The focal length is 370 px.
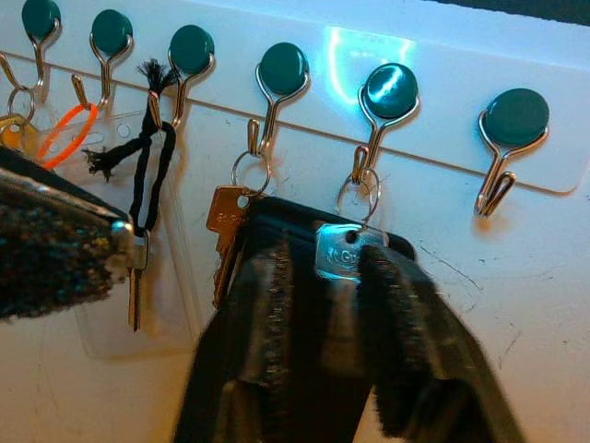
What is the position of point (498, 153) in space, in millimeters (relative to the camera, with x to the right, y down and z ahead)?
(64, -20, 118)

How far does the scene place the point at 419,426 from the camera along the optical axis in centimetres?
7.0

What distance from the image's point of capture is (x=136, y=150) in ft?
0.497

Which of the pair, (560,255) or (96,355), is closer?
(560,255)

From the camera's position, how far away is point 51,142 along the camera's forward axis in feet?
0.543

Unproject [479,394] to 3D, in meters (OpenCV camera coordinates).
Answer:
(0.032, 0.030, 0.064)

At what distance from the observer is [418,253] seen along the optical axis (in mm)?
130

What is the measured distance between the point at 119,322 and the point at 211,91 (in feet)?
0.370

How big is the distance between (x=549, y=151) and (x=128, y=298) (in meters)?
0.174

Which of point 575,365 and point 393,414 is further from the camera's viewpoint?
point 575,365

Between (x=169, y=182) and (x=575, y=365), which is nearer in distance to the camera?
(x=575, y=365)

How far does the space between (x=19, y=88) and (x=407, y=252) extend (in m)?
0.192

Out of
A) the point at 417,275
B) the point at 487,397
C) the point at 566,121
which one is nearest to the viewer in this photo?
the point at 487,397

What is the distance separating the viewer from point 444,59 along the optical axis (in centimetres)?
12.4

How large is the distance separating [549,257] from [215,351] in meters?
0.108

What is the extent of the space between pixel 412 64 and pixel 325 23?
0.115 feet

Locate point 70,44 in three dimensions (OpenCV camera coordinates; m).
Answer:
(-0.100, -0.077, 0.166)

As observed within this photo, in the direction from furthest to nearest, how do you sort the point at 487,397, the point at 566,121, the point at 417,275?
the point at 566,121
the point at 417,275
the point at 487,397

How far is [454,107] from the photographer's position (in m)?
0.123

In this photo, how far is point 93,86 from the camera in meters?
0.165

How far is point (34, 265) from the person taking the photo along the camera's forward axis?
0.241 feet

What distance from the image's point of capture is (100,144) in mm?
158

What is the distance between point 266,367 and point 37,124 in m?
0.175
